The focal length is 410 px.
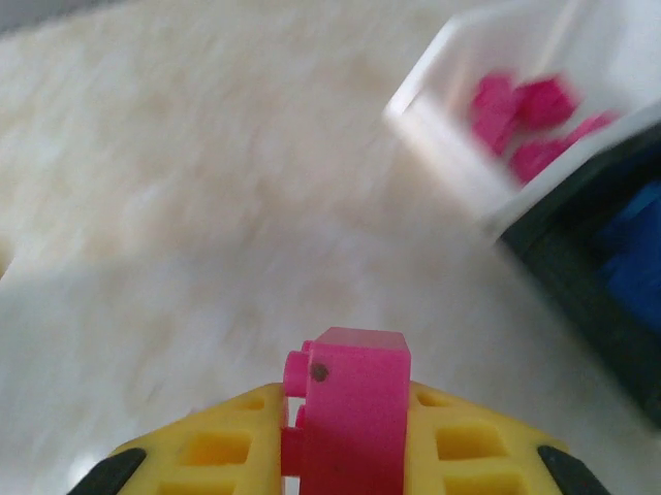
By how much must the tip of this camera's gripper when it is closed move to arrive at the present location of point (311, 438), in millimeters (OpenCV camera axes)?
(-4, -3, -24)

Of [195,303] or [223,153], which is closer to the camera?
[195,303]

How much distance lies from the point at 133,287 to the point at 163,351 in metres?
0.05

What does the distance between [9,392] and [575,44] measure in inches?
17.53

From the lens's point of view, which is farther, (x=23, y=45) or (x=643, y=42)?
(x=23, y=45)

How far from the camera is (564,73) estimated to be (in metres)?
0.32

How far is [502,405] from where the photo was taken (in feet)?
0.72

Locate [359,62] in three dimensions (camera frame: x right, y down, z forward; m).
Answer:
(0.025, -0.164, 0.350)

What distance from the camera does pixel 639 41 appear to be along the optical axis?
273 millimetres

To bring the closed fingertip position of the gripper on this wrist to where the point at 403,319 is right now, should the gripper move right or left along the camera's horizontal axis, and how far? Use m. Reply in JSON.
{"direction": "right", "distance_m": 0.043}

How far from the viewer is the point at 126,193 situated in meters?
0.29

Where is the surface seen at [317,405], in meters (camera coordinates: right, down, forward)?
(-0.002, 0.027, 0.070)

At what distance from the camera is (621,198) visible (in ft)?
0.82

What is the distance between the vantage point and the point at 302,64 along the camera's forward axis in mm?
351

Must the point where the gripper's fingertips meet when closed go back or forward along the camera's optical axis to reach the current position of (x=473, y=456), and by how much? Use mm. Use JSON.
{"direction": "back", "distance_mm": 28}

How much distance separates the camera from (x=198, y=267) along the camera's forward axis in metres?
0.26

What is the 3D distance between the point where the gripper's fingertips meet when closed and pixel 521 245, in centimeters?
17.0

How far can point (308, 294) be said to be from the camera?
0.832ft

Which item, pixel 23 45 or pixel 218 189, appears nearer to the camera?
pixel 218 189

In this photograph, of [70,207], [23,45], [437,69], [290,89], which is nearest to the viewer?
[437,69]

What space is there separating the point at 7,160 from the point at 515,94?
381 mm

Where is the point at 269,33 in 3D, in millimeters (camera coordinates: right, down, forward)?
(-57, -201, 371)

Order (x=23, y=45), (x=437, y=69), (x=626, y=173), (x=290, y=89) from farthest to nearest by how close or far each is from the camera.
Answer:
(x=23, y=45) > (x=290, y=89) > (x=437, y=69) > (x=626, y=173)

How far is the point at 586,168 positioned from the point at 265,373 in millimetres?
201

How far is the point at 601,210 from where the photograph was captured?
0.843 feet

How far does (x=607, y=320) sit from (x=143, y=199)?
0.967ft

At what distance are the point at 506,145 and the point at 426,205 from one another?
0.08m
